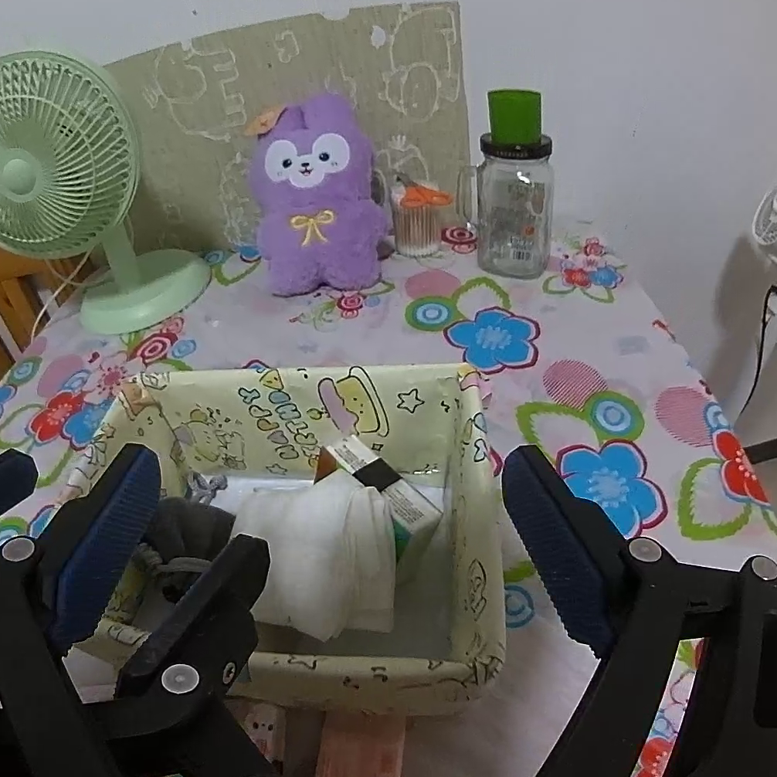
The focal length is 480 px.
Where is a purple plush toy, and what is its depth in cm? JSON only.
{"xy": [313, 198], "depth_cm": 46.0}
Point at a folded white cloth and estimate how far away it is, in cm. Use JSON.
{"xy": [325, 554], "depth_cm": 18.5}
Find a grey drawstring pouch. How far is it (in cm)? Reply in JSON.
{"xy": [184, 526], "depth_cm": 22.8}
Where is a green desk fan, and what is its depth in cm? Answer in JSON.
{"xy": [47, 179], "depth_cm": 35.2}
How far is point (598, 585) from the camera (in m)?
0.062
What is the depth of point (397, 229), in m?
0.521
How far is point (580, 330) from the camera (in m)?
0.377
